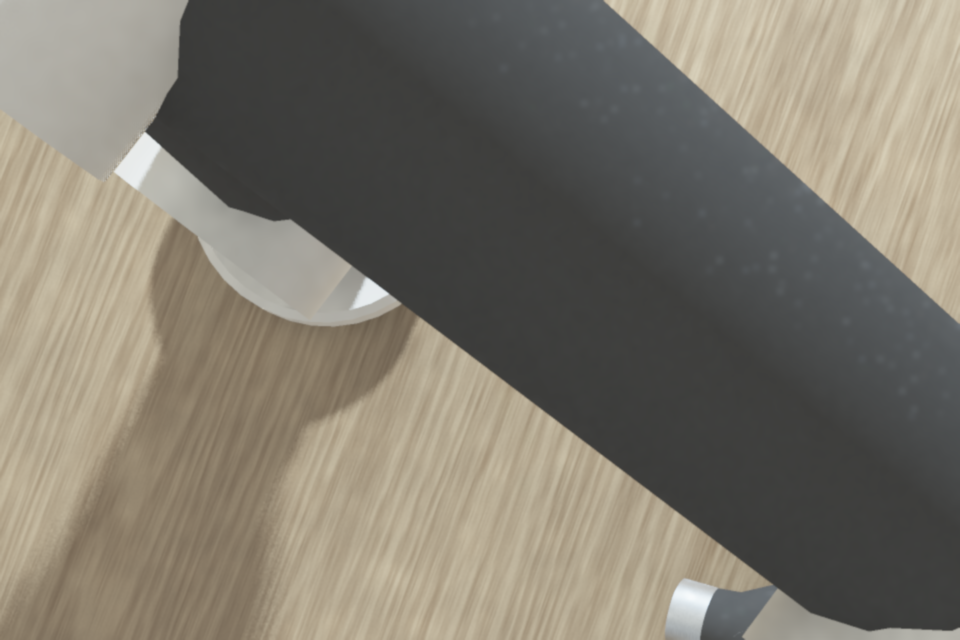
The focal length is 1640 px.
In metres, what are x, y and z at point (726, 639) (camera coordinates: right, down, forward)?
(0.105, 0.137, 0.702)

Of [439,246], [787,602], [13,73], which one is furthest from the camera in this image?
[787,602]

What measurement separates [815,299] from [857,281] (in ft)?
0.044

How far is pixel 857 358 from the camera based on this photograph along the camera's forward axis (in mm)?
326

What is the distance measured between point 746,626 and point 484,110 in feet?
1.488

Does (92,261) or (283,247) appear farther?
(92,261)

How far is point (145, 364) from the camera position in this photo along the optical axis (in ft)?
2.553

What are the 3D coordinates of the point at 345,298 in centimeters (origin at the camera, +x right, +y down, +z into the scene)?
(-6.1, -1.0, 74.5)

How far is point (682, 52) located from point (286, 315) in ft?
0.748

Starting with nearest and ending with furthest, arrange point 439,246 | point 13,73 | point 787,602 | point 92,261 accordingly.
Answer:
point 13,73, point 439,246, point 787,602, point 92,261

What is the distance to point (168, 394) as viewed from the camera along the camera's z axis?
0.777m

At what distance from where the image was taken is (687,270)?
0.309 m

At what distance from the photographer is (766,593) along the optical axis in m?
0.702

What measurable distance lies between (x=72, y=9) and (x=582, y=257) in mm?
101

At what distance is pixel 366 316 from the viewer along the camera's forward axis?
29.78 inches

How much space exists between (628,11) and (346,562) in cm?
29.5

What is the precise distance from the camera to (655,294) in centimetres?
30.7

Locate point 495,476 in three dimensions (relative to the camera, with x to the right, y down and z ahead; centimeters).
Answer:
(0.7, 7.4, 77.4)

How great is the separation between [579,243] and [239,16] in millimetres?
74

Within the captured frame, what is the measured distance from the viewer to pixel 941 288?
0.780m

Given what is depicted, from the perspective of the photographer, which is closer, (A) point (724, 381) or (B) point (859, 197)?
(A) point (724, 381)

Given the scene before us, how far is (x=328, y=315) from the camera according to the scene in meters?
0.746
